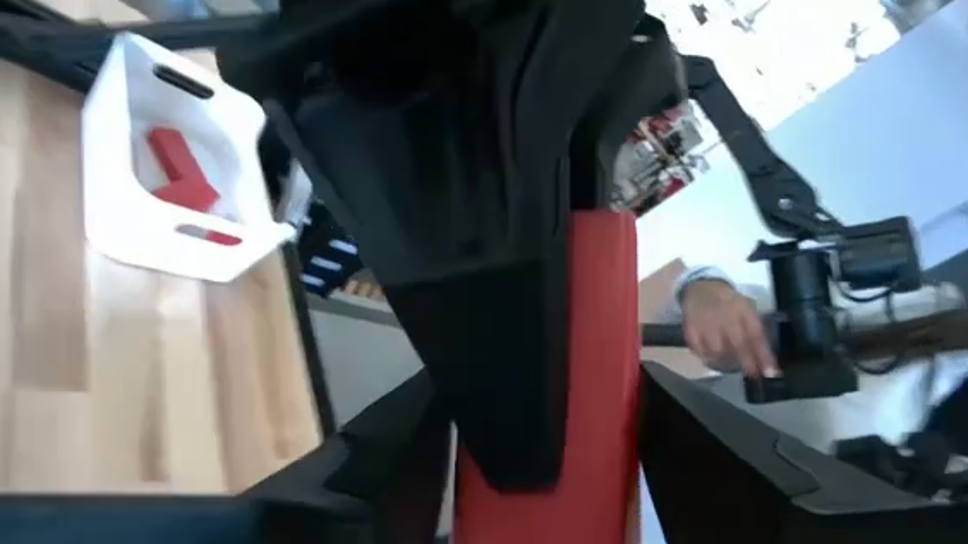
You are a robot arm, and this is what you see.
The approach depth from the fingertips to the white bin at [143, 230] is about 316 mm.
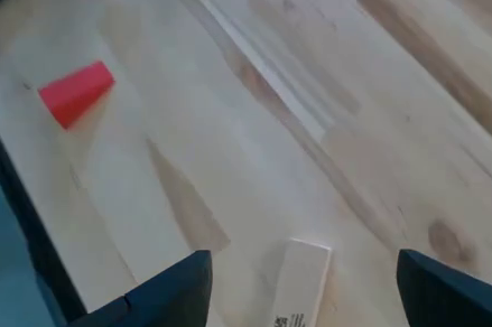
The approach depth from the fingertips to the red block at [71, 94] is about 227 mm.
